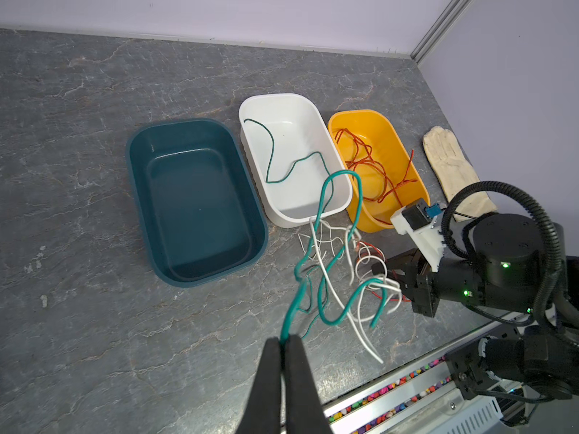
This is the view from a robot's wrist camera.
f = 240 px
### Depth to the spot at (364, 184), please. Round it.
54 cm

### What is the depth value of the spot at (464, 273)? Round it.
34 cm

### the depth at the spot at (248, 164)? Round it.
44 cm

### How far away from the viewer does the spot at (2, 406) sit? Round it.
26 cm

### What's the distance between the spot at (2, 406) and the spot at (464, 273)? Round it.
58 cm

